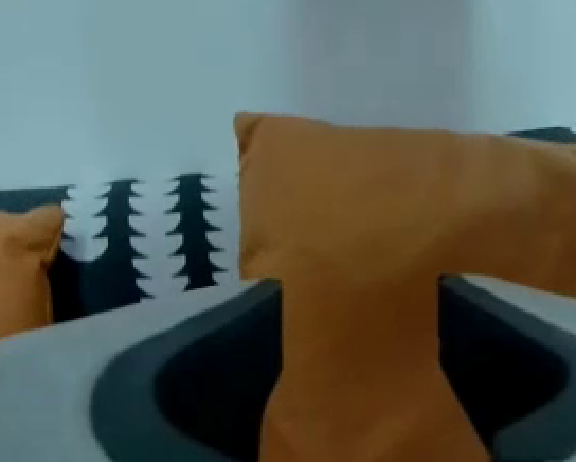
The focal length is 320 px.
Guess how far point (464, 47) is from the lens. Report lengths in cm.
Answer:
29.7 centimeters
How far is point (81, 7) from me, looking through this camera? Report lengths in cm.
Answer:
23.3 centimeters
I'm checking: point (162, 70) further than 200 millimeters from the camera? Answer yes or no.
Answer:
Yes
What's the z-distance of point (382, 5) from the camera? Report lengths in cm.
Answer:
26.3 centimeters
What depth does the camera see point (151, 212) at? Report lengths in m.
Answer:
0.304 meters
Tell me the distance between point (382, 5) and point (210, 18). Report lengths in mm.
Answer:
176 millimeters
